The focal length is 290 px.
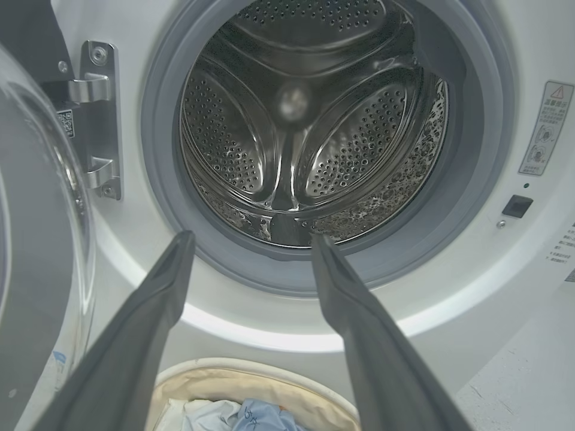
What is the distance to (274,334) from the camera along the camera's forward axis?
396 mm

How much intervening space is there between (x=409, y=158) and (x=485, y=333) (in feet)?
1.086

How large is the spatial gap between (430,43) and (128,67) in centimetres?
25.2

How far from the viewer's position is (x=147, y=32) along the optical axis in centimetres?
21.4

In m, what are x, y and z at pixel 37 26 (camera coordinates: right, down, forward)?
(-0.150, -0.114, 0.158)

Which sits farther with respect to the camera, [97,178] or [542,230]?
[542,230]

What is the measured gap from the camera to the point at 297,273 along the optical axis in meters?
0.372

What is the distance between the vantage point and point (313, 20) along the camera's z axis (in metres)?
0.493

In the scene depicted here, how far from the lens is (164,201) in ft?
0.954

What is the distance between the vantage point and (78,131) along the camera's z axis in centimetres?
21.4

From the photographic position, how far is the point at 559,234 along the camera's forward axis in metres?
0.306

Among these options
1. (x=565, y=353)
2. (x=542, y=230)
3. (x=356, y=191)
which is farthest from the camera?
(x=565, y=353)

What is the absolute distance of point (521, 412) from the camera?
68.3cm

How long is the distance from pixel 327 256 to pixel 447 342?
37.6cm

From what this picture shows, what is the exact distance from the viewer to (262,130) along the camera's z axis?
2.007 ft

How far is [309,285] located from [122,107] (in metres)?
0.270

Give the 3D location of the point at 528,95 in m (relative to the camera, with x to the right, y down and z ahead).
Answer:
(0.198, -0.099, 0.253)

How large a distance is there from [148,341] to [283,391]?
375 mm

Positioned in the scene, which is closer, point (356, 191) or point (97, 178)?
point (97, 178)

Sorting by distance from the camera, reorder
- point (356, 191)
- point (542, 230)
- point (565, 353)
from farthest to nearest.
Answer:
point (565, 353)
point (356, 191)
point (542, 230)

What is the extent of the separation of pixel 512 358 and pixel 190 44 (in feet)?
3.404

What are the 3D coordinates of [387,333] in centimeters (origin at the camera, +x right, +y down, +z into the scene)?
(2.3, 2.7, 7.1)

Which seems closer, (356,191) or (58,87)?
(58,87)
